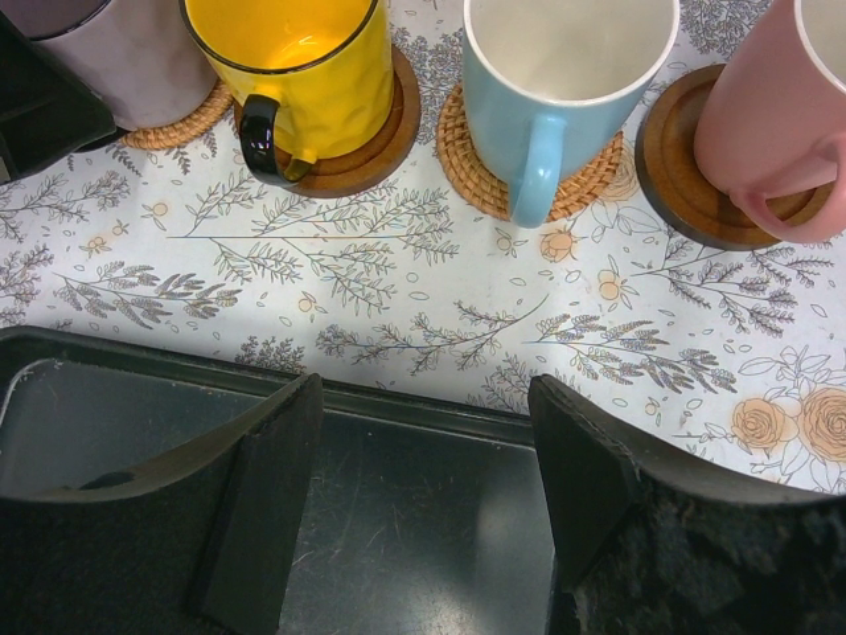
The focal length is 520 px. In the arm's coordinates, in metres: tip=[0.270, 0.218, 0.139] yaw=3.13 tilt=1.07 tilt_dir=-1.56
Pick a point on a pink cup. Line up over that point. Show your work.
Pink cup: at (771, 132)
Spot straight below the gripper: (439, 404)
Offset right in the image ≈ 0.147 m
Offset up in the image ≈ 0.112 m
Image right, in the arm's axes = (cos(yaw), sin(yaw)) = (cos(3.13), sin(3.13)) = (-1.000, 0.012)
Image up, in the arm's axes = (-sin(yaw), cos(yaw)) = (-0.012, -1.000)
Move = offset right × image right + offset up × image up = 0.147 × (-1.000, 0.012) + 0.112 × (-0.012, -1.000) = (-0.148, -0.110) m
Goal = tip + move = (0.270, 0.218) + (-0.148, -0.110) = (0.122, 0.108) m
Distance to move = √((-0.148)² + (-0.110)²) = 0.184 m
Lined up before moving (within 0.02 m)? 0.184 ≥ 0.02, so no
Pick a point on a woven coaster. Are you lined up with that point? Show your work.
Woven coaster: at (483, 191)
Spot straight below the gripper: (439, 404)
Offset right in the image ≈ 0.026 m
Offset up in the image ≈ 0.119 m
Image right, in the arm's axes = (cos(yaw), sin(yaw)) = (cos(3.13), sin(3.13)) = (-1.000, 0.012)
Image up, in the arm's axes = (-sin(yaw), cos(yaw)) = (-0.012, -1.000)
Move = offset right × image right + offset up × image up = 0.026 × (-1.000, 0.012) + 0.119 × (-0.012, -1.000) = (-0.027, -0.119) m
Goal = tip + move = (0.270, 0.218) + (-0.027, -0.119) = (0.243, 0.099) m
Distance to move = √((-0.027)² + (-0.119)²) = 0.122 m
Lined up (within 0.02 m)? 0.122 ≥ 0.02, so no
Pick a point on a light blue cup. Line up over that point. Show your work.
Light blue cup: at (559, 72)
Spot straight below the gripper: (439, 404)
Offset right in the image ≈ 0.066 m
Offset up in the image ≈ 0.170 m
Image right, in the arm's axes = (cos(yaw), sin(yaw)) = (cos(3.13), sin(3.13)) = (-1.000, 0.012)
Image up, in the arm's axes = (-sin(yaw), cos(yaw)) = (-0.012, -1.000)
Move = offset right × image right + offset up × image up = 0.066 × (-1.000, 0.012) + 0.170 × (-0.012, -1.000) = (-0.068, -0.169) m
Goal = tip + move = (0.270, 0.218) + (-0.068, -0.169) = (0.202, 0.049) m
Distance to move = √((-0.068)² + (-0.169)²) = 0.182 m
Lined up before moving (within 0.02 m)? 0.182 ≥ 0.02, so no
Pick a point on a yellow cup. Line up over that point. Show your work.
Yellow cup: at (307, 69)
Spot straight below the gripper: (439, 404)
Offset right in the image ≈ -0.051 m
Offset up in the image ≈ 0.133 m
Image right, in the arm's axes = (cos(yaw), sin(yaw)) = (cos(3.13), sin(3.13)) = (-1.000, 0.012)
Image up, in the arm's axes = (-sin(yaw), cos(yaw)) = (-0.012, -1.000)
Move = offset right × image right + offset up × image up = -0.051 × (-1.000, 0.012) + 0.133 × (-0.012, -1.000) = (0.049, -0.134) m
Goal = tip + move = (0.270, 0.218) + (0.049, -0.134) = (0.319, 0.084) m
Distance to move = √(0.049² + (-0.134)²) = 0.143 m
Lined up before moving (within 0.02 m)? 0.143 ≥ 0.02, so no
